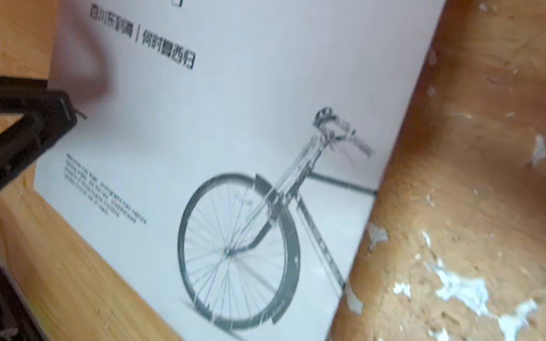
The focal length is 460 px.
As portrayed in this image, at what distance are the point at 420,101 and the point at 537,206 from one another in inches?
1.72

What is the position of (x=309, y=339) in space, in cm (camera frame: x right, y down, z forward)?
(1.4, 5.8, 17.6)

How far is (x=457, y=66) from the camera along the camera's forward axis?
0.449 ft

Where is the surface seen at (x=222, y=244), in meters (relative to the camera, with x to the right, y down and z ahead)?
(-0.021, 0.028, 0.197)

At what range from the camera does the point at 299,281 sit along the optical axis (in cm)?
17.5

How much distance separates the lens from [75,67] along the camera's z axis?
254 mm

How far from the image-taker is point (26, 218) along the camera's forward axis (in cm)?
38.5

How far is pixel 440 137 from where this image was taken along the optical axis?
14.3 cm

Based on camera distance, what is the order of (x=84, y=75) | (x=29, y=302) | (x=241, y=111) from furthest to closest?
1. (x=29, y=302)
2. (x=84, y=75)
3. (x=241, y=111)

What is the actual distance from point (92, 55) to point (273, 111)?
0.12m

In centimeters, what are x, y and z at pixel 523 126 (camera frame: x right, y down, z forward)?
(7.0, -1.2, 12.7)

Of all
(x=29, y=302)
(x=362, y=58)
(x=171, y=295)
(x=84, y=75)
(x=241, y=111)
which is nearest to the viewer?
(x=362, y=58)

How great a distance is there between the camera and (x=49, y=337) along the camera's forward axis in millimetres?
366

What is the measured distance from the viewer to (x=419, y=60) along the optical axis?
0.14m

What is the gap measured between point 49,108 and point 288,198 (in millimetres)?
124

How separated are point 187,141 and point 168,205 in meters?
0.03

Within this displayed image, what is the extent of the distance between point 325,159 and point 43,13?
0.920ft

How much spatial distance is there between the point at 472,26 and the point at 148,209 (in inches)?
6.40

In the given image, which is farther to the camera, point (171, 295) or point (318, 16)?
point (171, 295)

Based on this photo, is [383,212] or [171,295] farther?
[171,295]

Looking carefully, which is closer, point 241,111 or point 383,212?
point 383,212

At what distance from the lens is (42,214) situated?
36.3cm

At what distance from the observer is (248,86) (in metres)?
0.18
